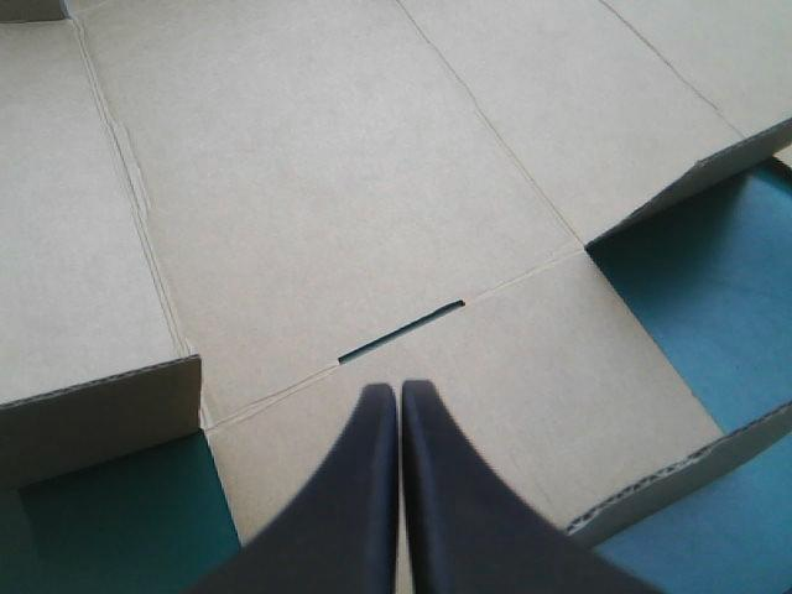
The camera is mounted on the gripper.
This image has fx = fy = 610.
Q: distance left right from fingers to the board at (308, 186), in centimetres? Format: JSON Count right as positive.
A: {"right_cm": -3.7}
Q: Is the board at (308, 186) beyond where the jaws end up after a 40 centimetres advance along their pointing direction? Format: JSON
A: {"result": false}
